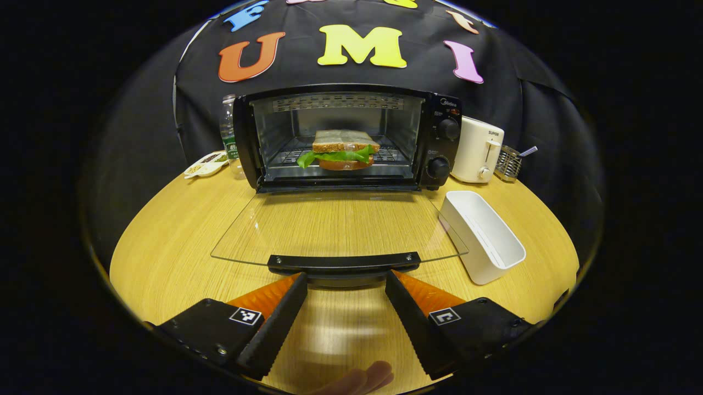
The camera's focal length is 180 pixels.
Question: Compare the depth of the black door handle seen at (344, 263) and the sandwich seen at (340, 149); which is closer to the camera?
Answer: The black door handle

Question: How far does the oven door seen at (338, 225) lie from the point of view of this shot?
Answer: Around 8.9 inches

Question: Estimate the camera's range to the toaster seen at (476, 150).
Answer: Around 10.2 inches

